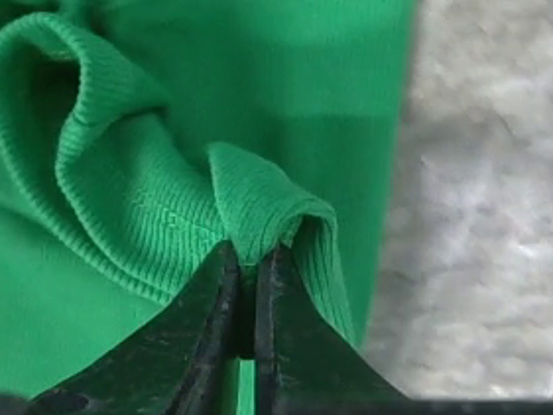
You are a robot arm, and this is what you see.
> Roughly how far is the spot at <209, 203> from the spot at <250, 99> in the actual scene? Round it. Write numbers in words.
six centimetres
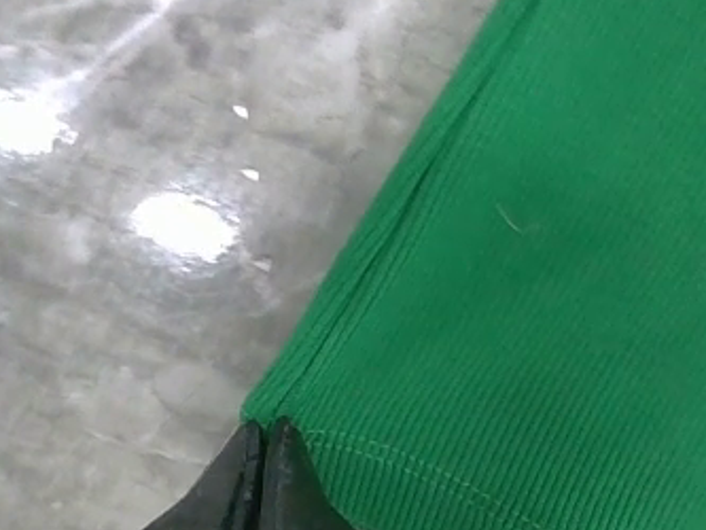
> Roughly how far is the spot at <550, 183> from the spot at <308, 183> in the actual scene? Round it. Write numbers in words.
four centimetres
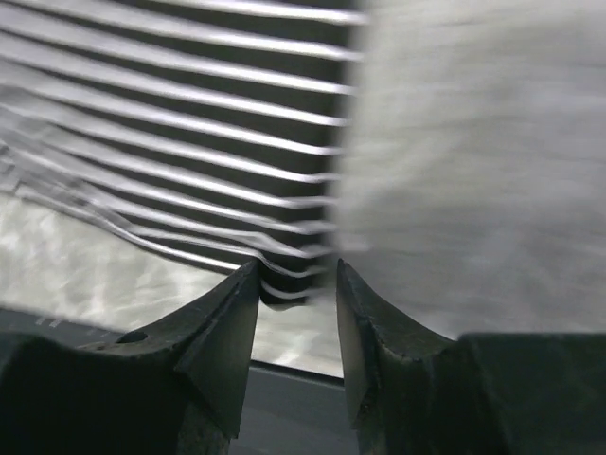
> Roughly how far is the spot at <54, 27> from the spot at <246, 411> in the actual scene? Round it. Write numbers in words.
twenty centimetres
